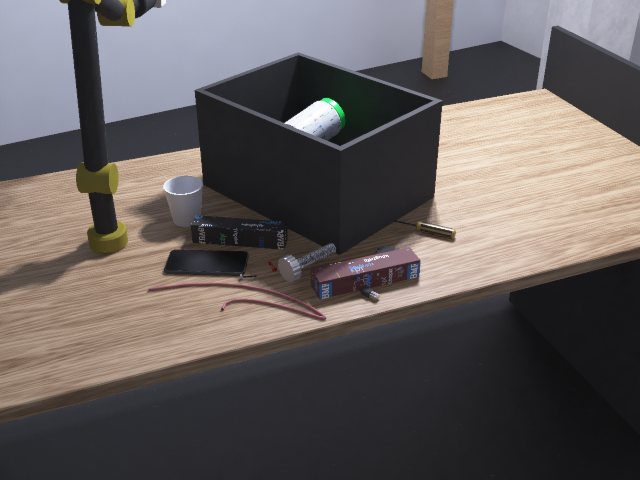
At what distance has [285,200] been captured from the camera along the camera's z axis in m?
1.570

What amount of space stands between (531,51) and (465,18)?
0.415 metres

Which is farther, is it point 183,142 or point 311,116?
point 183,142

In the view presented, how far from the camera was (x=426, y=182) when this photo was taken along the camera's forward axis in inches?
65.27

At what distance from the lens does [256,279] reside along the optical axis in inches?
57.36

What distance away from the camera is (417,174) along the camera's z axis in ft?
5.314

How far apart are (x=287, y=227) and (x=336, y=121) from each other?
0.245m

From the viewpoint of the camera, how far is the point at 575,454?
6.783 feet

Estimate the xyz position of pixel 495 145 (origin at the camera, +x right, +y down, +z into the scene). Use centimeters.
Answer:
(41.7, -22.5, 191.0)

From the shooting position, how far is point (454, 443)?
210.0cm

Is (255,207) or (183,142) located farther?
(183,142)

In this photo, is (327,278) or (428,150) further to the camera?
(428,150)

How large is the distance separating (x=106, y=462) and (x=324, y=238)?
94.7cm

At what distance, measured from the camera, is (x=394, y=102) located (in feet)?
5.439

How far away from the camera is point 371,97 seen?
1697mm

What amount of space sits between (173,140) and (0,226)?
2042 mm

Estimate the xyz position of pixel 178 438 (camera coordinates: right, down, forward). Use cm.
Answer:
(-37.3, 52.3, 211.7)
